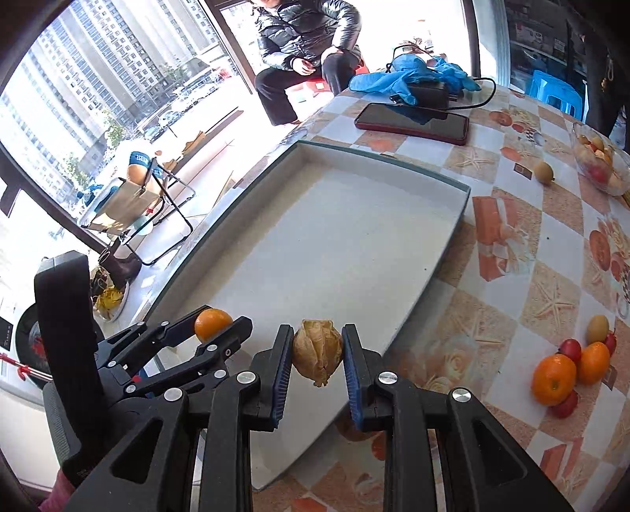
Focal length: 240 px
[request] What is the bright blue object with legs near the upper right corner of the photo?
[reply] A plastic stool.
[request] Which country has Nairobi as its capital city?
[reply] Nairobi is the capital city of Kenya.
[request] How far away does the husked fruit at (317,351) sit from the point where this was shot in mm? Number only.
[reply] 103
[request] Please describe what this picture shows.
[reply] A black two-jawed gripper holds a papery, tan-husked fruit above a white tray on a table with a patterned covering, with small fruits on the table and a seated person and tall buildings in the background.
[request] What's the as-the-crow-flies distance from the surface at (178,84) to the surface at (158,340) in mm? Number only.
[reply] 2540
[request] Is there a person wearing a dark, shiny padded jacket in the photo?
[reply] Yes, a person in a dark, shiny padded jacket is seated in the background.
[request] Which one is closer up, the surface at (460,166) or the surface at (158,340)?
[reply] surface at (158,340)
